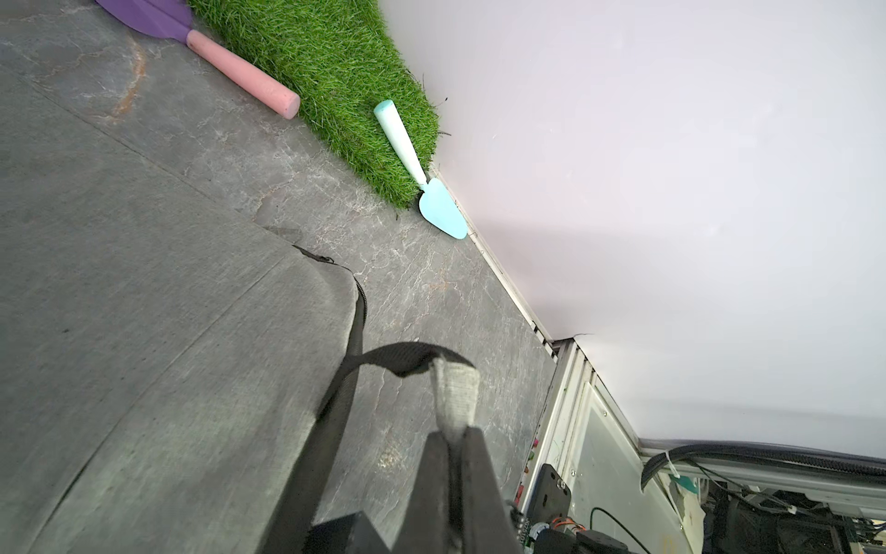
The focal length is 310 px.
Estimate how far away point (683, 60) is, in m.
0.320
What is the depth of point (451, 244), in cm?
46.0
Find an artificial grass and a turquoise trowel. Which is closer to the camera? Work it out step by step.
Artificial grass: pixel (321, 45), depth ≈ 35.1 cm
Turquoise trowel: pixel (438, 208), depth ≈ 44.3 cm
Compare the depths: 35.1 < 44.3
Closer: artificial grass
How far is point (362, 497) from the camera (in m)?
0.292
